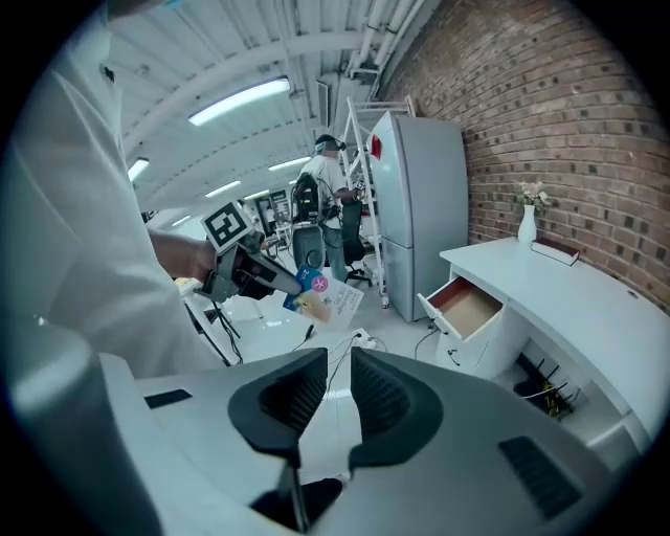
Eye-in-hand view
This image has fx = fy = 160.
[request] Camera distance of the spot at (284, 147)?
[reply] 3.55 metres
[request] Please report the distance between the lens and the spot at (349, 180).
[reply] 2.31 metres
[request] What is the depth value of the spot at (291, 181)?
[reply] 4.63 metres
